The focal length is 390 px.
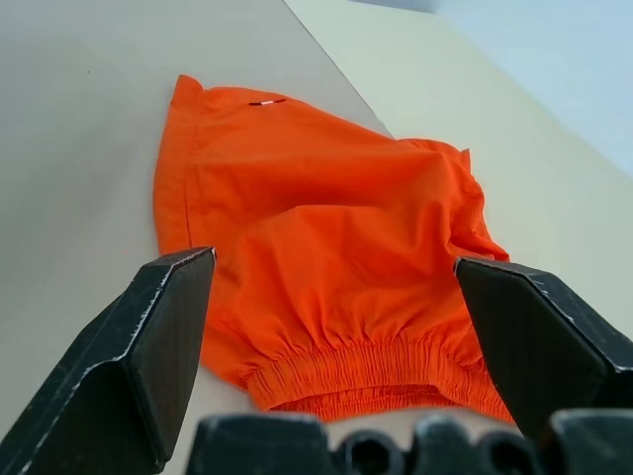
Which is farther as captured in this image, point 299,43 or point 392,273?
point 299,43

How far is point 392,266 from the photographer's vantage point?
26.1cm

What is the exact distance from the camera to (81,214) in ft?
0.821

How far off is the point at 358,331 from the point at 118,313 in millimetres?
184

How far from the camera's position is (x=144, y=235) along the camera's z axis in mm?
257

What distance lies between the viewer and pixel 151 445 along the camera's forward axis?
0.215 feet

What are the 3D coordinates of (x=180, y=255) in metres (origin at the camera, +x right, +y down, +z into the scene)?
(-0.031, 0.004, 0.092)

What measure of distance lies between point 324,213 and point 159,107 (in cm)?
19.9

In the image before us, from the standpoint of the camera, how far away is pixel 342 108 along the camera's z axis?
1.445 feet

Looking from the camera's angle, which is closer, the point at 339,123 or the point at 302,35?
the point at 339,123

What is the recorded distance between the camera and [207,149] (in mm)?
306

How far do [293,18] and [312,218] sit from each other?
422mm

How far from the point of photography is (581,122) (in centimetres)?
59.9

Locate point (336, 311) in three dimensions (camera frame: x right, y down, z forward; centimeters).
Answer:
(1.6, 4.6, 24.1)

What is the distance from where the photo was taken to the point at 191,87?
360 millimetres

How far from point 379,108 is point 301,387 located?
1.177ft

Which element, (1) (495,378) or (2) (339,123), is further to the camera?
(2) (339,123)

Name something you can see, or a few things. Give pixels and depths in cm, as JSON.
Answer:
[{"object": "small white-and-red tag", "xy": [265, 103], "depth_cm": 37.4}]
